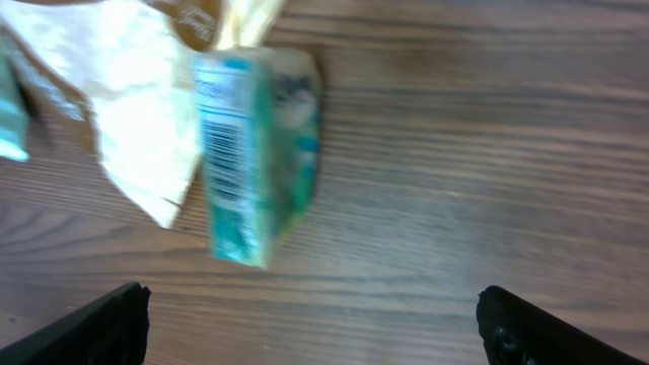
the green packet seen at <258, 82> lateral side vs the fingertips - left
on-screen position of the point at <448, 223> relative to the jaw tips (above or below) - above
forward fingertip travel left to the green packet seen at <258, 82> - 24 mm
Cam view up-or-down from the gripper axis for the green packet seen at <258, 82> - up
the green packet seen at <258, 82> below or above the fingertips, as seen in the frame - above
